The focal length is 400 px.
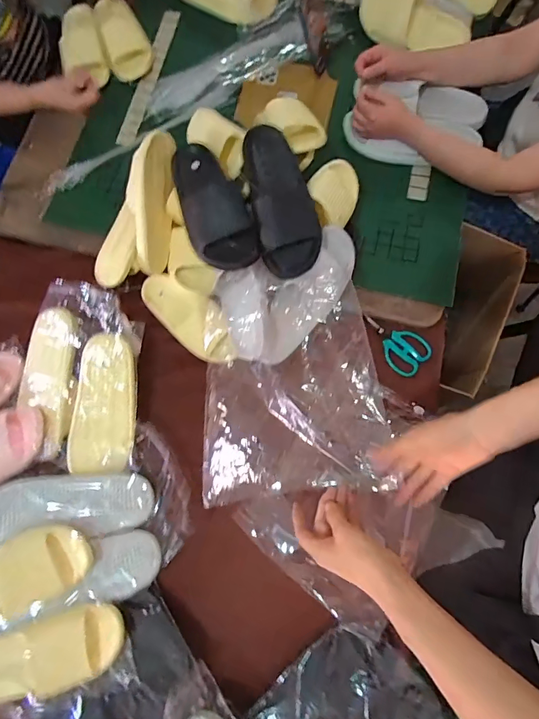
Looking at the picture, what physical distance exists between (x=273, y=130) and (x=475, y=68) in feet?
1.833

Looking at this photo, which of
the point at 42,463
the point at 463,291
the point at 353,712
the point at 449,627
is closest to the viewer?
the point at 449,627

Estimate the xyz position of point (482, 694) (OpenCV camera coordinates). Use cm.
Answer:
(16.6, 26.1, 31.2)

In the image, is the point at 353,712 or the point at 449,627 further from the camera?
the point at 353,712

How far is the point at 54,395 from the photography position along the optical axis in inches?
28.94

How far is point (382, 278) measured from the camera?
83.3 centimetres

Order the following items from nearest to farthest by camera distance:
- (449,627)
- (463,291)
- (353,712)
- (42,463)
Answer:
(449,627), (353,712), (42,463), (463,291)

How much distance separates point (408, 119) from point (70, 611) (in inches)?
43.17

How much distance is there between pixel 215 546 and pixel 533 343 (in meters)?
0.863

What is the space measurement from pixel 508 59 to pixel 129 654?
4.508 feet

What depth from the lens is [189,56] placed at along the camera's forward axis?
44.49 inches

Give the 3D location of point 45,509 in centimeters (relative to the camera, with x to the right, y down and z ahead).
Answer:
(-37.5, 25.0, 66.8)

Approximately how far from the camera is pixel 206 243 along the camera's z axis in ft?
2.161

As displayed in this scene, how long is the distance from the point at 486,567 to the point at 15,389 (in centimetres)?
81.1

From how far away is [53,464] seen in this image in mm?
730

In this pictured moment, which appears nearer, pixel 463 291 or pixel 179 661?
pixel 179 661

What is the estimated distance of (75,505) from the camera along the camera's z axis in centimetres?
68.4

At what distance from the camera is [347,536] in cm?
42.8

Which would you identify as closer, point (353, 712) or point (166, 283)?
point (353, 712)

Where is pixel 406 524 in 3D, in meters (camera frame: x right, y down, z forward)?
(0.245, 0.296, 0.714)

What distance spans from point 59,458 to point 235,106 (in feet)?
2.841

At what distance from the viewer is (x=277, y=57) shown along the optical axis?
0.998 metres

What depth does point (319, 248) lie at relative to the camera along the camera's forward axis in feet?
2.273
